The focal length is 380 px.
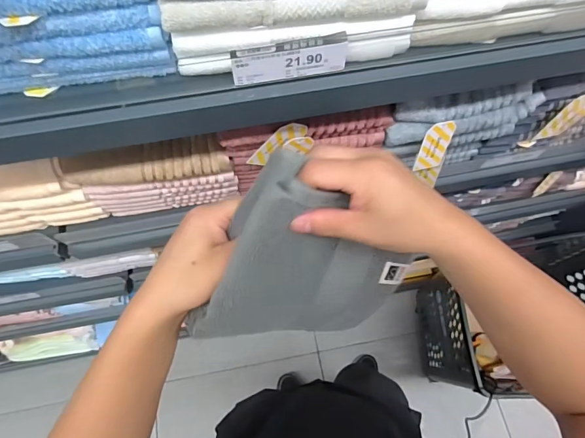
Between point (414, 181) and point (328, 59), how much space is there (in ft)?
0.446

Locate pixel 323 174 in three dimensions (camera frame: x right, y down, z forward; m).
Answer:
(0.023, -0.033, 0.283)

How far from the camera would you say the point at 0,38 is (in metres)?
0.280

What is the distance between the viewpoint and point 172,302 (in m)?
0.297

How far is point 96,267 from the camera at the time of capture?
0.817 meters

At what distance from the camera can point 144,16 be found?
0.289m

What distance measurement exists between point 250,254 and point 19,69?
247 mm

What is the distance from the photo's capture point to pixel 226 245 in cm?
30.9

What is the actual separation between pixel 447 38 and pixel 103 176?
39.8cm

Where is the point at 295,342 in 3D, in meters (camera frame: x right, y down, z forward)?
(0.012, 0.505, 1.550)

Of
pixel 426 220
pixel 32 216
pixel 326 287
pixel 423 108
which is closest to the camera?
pixel 426 220

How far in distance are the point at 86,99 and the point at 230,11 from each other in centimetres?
15.6

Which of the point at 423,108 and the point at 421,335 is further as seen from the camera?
the point at 421,335

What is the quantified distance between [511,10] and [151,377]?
0.458 metres

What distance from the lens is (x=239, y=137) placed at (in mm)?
410

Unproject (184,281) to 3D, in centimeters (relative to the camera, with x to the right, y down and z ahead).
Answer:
(-8.5, 4.9, 29.7)

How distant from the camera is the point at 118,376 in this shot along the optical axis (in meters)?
0.309

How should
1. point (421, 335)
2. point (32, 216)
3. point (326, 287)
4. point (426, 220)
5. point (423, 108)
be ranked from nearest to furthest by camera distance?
1. point (426, 220)
2. point (326, 287)
3. point (423, 108)
4. point (32, 216)
5. point (421, 335)

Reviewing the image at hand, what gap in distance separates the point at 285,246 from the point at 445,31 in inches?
9.54

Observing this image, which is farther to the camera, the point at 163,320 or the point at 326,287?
the point at 326,287

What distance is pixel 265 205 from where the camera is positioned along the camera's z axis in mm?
270

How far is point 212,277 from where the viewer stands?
304 millimetres

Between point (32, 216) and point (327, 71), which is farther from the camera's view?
point (32, 216)
